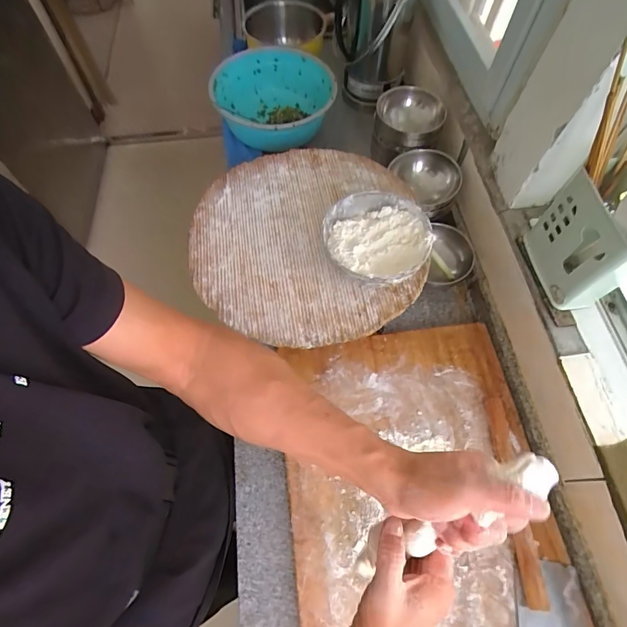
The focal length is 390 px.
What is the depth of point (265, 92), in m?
0.89
